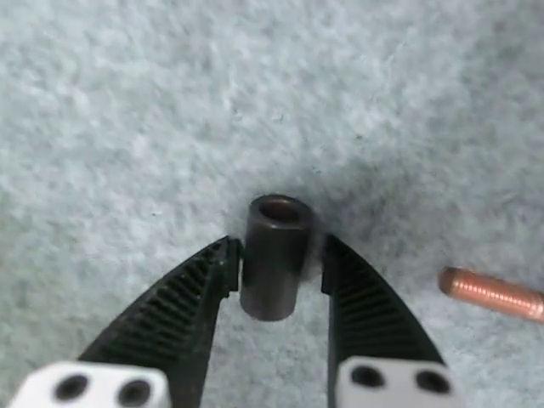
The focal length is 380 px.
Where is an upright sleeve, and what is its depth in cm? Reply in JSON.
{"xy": [274, 255], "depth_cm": 11.6}
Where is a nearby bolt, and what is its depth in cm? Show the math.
Pixel: (491, 292)
Edge pixels: (488, 309), (497, 279)
Apparent size = √((497 − 488)² + (309 − 279)²) = 31 px
Actual size ≈ 1.0 cm
Distance from the camera = focal length × actual size / apparent size = 380 × 1.0 / 31 = 12.3 cm
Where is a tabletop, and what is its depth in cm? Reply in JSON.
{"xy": [127, 102], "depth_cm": 11.0}
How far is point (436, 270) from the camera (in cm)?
13.2
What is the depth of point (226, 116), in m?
0.111
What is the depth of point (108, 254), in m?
0.136
